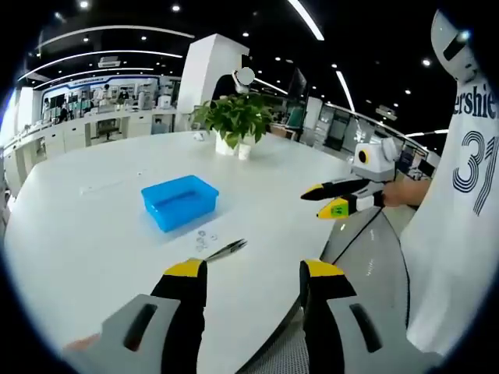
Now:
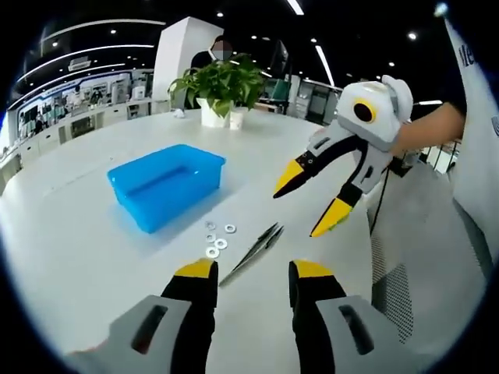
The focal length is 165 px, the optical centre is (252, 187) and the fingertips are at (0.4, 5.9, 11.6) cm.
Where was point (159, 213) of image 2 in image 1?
[174, 220]
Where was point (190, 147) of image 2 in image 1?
[198, 178]
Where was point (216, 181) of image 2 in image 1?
[212, 205]
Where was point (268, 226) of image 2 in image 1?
[238, 239]
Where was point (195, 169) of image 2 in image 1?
[199, 195]
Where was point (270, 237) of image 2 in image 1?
[235, 246]
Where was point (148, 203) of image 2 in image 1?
[167, 213]
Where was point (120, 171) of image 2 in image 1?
[150, 190]
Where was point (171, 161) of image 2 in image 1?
[184, 187]
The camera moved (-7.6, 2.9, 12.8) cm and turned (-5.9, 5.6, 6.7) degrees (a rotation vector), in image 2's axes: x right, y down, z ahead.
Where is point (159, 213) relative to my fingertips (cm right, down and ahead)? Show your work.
Same point in image 1: (174, 220)
Lens distortion: too large to triangulate
Depth by eye ~ 17.7 cm
Right of the camera ~ -11.3 cm
Down from the camera ~ 3.2 cm
Offset = (right, down, depth) - fingertips = (-11.3, 3.2, 17.7) - (0.4, 5.9, 11.6) = (-11.7, -2.7, 6.1) cm
Is that point where the fingertips would close? no
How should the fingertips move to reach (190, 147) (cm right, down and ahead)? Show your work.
Same point in image 1: (198, 178)
Lens distortion: too large to triangulate
Depth by eye ~ 29.5 cm
Right of the camera ~ -11.8 cm
Down from the camera ~ -7.6 cm
Offset = (right, down, depth) - fingertips = (-11.8, -7.6, 29.5) - (0.4, 5.9, 11.6) = (-12.2, -13.5, 17.9) cm
Is that point where the fingertips would close? no
